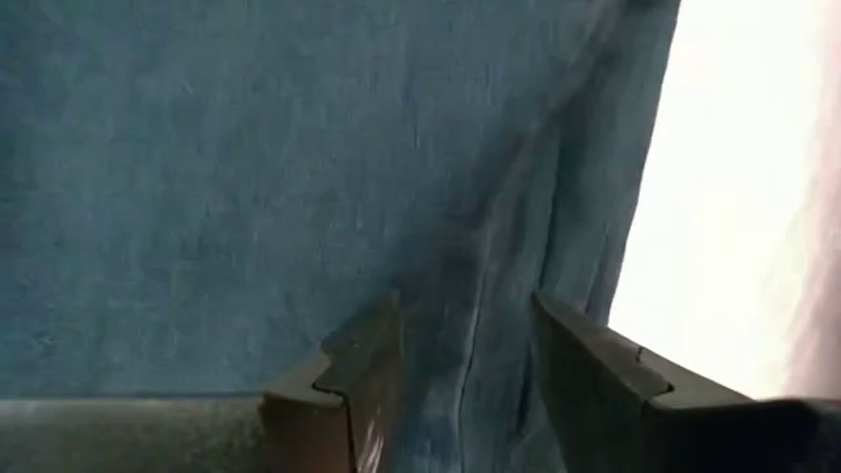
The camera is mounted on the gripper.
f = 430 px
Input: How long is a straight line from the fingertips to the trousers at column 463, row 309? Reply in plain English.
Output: Distance from the fingertips to the trousers at column 463, row 309: 0.022 metres.
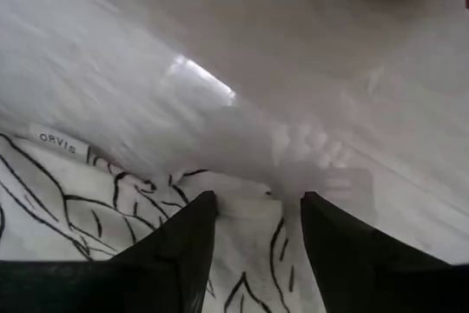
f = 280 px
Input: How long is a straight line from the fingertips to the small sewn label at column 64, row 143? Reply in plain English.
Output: Distance from the fingertips to the small sewn label at column 64, row 143: 0.083 metres.
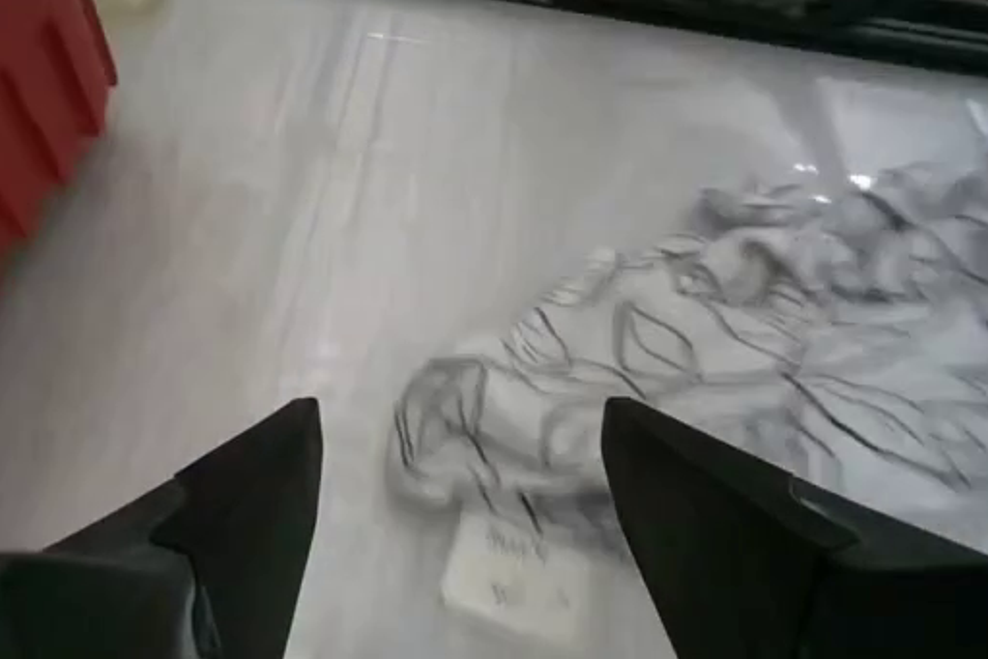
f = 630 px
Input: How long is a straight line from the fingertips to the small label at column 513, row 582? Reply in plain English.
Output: Distance from the fingertips to the small label at column 513, row 582: 0.135 metres.
